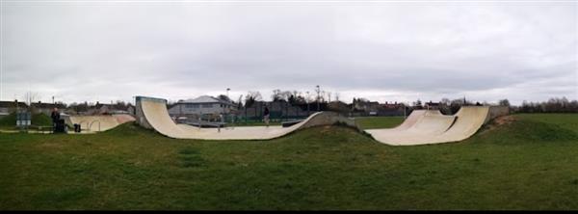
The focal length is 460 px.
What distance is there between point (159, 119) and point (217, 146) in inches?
286

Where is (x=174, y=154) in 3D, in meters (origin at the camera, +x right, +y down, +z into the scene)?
(-2.77, 1.16, 11.09)

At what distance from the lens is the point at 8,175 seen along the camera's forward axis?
813 centimetres

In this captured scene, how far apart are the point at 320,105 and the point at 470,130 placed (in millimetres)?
56666

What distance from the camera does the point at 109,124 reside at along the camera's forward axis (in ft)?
93.6

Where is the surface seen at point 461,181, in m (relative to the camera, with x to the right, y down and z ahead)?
(3.17, 1.37, 8.35)

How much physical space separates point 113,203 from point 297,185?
9.78 ft

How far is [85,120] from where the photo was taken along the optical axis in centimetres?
2936

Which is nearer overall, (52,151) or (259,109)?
(52,151)

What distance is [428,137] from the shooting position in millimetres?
19016

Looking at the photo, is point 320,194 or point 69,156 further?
point 69,156

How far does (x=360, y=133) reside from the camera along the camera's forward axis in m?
16.0

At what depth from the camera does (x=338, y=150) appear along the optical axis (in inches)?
476

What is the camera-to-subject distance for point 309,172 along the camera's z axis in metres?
9.05

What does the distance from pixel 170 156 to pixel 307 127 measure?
5989 millimetres

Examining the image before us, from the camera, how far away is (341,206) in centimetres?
658

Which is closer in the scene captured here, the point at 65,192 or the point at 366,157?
the point at 65,192

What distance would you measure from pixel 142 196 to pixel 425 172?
5.53m

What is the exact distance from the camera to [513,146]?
48.7 feet

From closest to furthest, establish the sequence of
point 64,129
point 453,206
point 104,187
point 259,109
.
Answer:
1. point 453,206
2. point 104,187
3. point 64,129
4. point 259,109

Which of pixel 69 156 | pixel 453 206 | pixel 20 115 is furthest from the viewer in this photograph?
pixel 20 115

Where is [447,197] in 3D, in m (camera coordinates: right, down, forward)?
(2.46, 1.40, 7.07)

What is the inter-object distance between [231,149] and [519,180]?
690 centimetres
